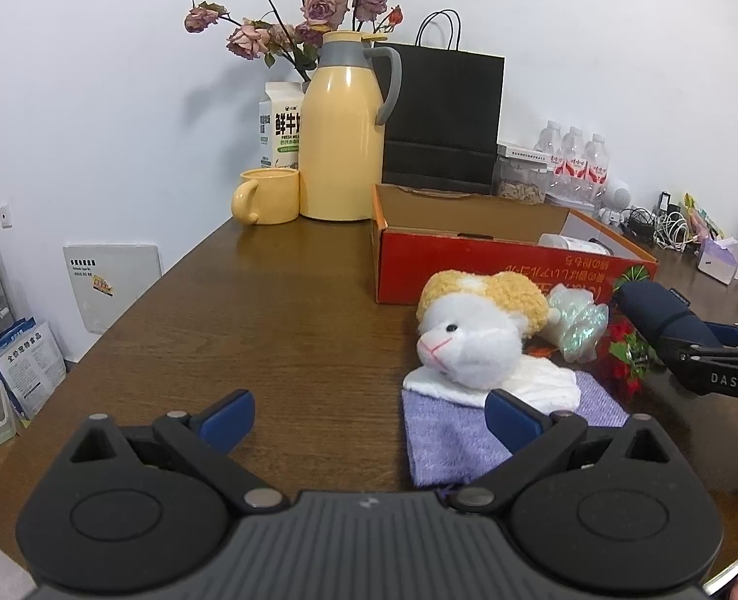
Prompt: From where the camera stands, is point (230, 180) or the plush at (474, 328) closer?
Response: plush at (474, 328)

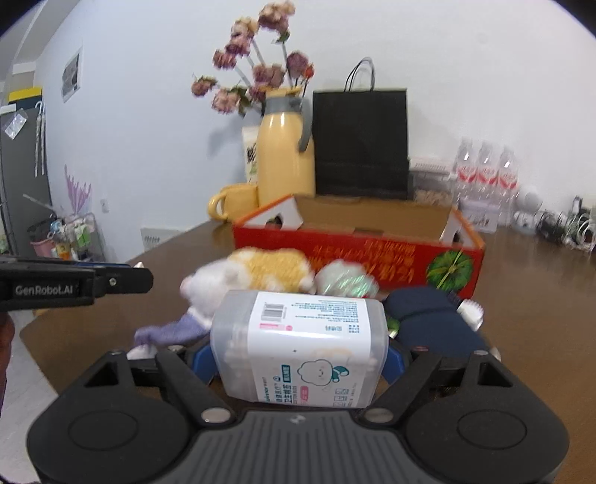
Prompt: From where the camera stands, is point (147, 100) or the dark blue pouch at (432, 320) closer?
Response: dark blue pouch at (432, 320)

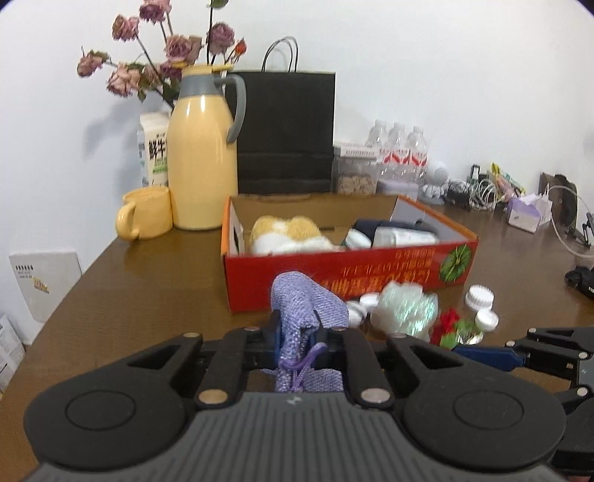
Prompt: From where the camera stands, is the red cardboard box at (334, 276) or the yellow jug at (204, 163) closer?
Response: red cardboard box

